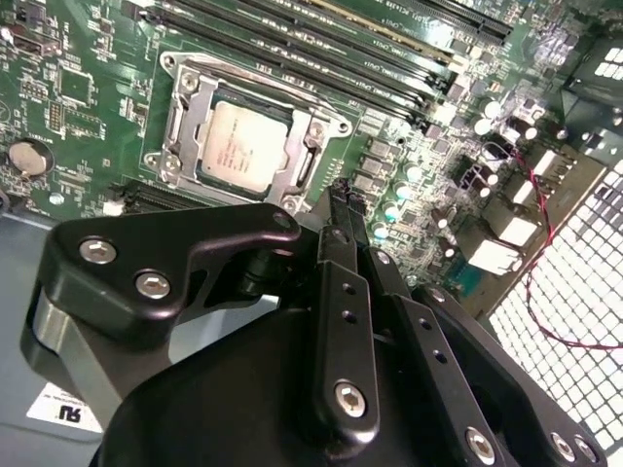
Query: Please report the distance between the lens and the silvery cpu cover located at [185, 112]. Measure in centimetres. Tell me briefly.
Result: 19.9 centimeters or so.
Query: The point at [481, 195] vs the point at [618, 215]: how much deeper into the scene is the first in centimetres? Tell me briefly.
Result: Approximately 4.7 centimeters.
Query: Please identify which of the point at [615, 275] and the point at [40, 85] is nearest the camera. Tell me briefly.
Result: The point at [615, 275] is nearer the lens.
